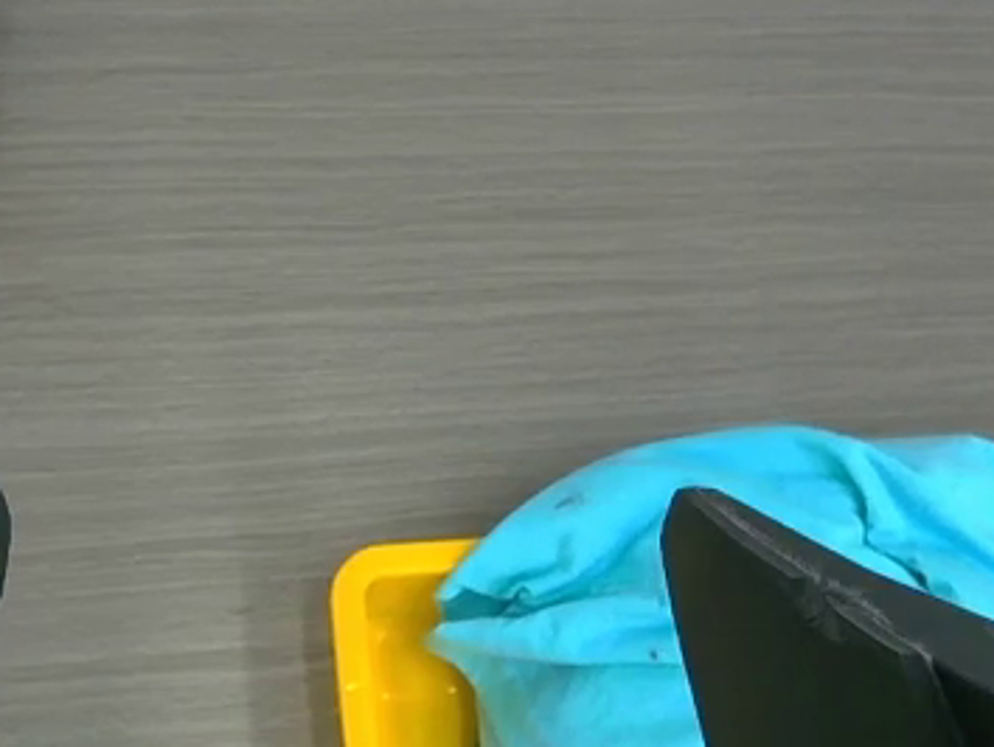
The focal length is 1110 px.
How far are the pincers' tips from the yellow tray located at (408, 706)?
301 millimeters
